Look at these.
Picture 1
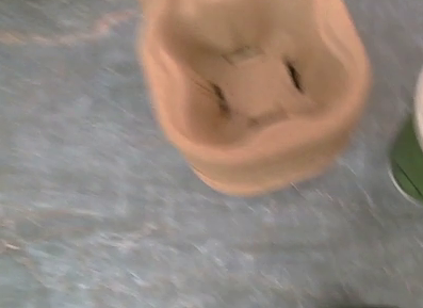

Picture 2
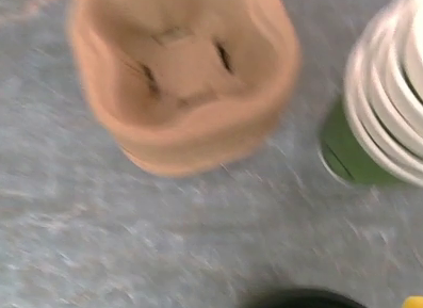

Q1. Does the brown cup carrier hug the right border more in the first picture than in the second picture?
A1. yes

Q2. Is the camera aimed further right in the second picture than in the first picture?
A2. yes

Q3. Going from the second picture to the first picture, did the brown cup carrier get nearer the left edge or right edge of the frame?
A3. right edge

